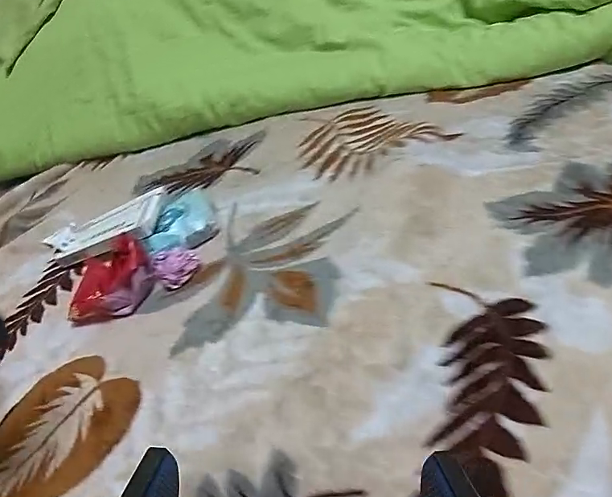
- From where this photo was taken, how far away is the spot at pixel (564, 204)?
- 32.4 centimetres
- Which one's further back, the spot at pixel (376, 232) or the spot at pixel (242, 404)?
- the spot at pixel (376, 232)
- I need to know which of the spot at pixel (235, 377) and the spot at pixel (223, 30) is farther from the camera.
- the spot at pixel (223, 30)
